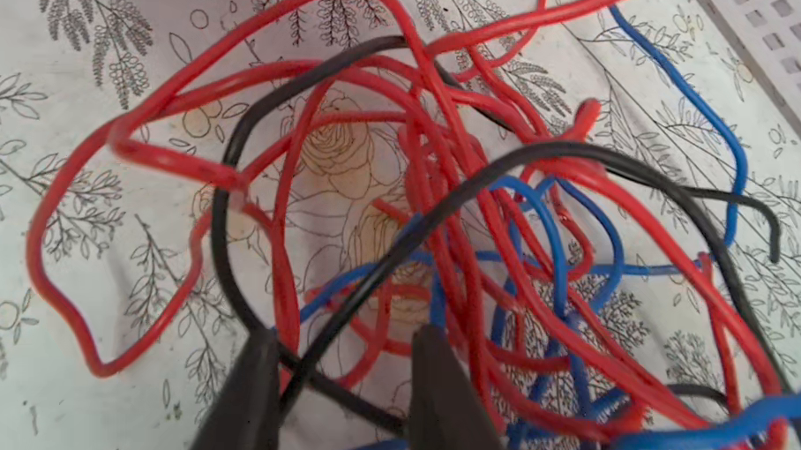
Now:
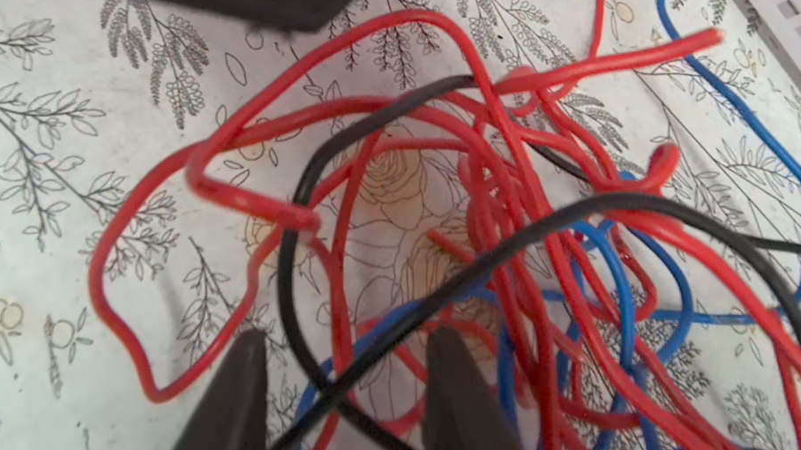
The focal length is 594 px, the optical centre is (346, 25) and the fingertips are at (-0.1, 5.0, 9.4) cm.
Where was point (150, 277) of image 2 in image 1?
[96, 256]
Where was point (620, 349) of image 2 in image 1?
[552, 299]
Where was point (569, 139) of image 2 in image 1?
[506, 102]
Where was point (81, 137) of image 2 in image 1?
[22, 120]
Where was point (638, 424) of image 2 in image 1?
[568, 366]
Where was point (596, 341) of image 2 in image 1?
[530, 292]
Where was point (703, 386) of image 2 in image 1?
[643, 334]
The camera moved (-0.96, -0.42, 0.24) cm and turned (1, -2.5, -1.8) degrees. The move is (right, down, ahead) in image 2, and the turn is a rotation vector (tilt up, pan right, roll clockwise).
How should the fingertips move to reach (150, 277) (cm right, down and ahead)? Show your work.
In image 1: (96, 256)
Lens distortion: small
Without the rotation = (96, 256) rotated by (-1, 2.5, 1.8) degrees = (117, 256)
Shift in x = 117 - 150 = -33 px
Pixels from centre = 117 - 346 = -229 px
Depth = (focal length * move right - pixels from centre * move ahead) / shift = (594 * (-0.96) - (-229) * 0.24) / (-33) = (-570.24 - (-54.96)) / (-33) = -515.28 / (-33) = 15.6 cm
Right of the camera ≈ -5.2 cm
Down from the camera ≈ 6.2 cm
From the fingertips = (right, down, depth) - fingertips = (-5.2, 6.2, 15.6) - (-0.1, 5.0, 9.4) = (-5.1, 1.2, 6.2) cm
Is that point where the fingertips would close? no
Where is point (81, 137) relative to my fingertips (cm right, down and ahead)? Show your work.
In image 1: (22, 120)
Lens distortion: small
Without the rotation = (22, 120) rotated by (-1, 2.5, 1.8) degrees = (51, 119)
Shift in x = 51 - 81 = -30 px
Pixels from centre = 51 - 346 = -295 px
Depth = (focal length * move right - pixels from centre * move ahead) / shift = (594 * (-0.96) - (-295) * 0.24) / (-30) = (-570.24 - (-70.8)) / (-30) = -499.44 / (-30) = 16.6 cm
Right of the camera ≈ -7.4 cm
Down from the camera ≈ 2.9 cm
From the fingertips = (right, down, depth) - fingertips = (-7.4, 2.9, 16.6) - (-0.1, 5.0, 9.4) = (-7.3, -2.1, 7.2) cm
Is that point where the fingertips would close? no
